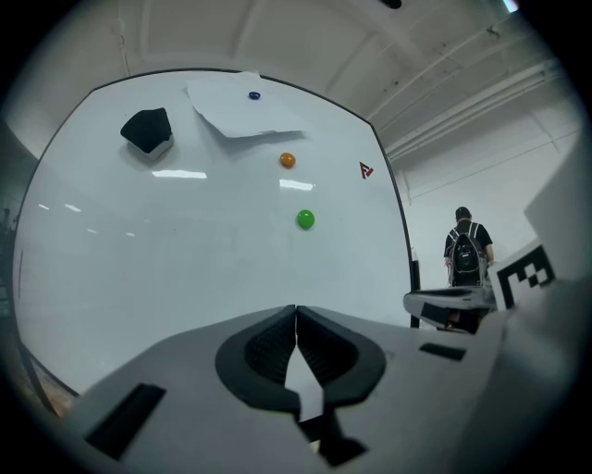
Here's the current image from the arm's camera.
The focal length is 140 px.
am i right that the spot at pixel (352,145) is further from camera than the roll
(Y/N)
I can't find the roll in this picture.
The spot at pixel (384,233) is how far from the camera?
31.4 centimetres.
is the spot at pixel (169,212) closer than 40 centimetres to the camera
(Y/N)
Y.
